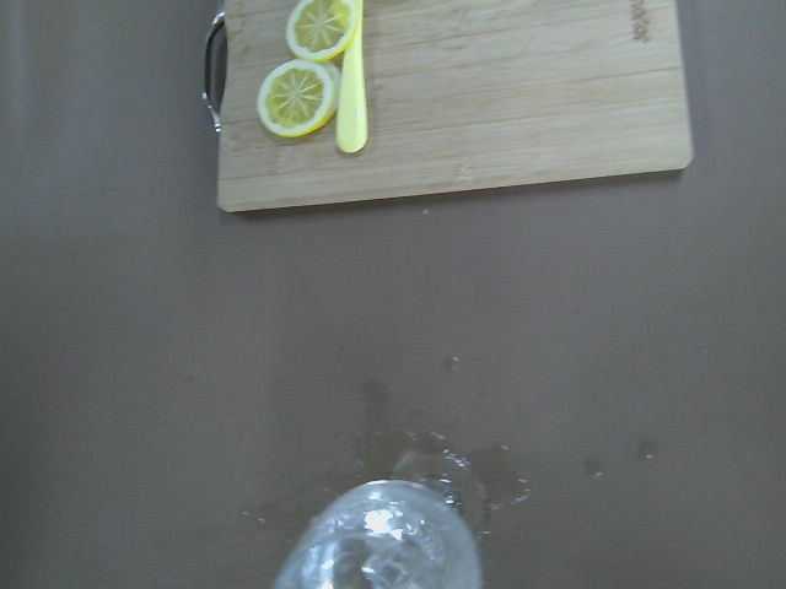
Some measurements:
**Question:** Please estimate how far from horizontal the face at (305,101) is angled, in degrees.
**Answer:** 2

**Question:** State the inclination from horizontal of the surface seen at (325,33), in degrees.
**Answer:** 7

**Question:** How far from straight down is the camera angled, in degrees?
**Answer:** 14

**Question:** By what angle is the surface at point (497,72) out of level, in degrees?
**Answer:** 1

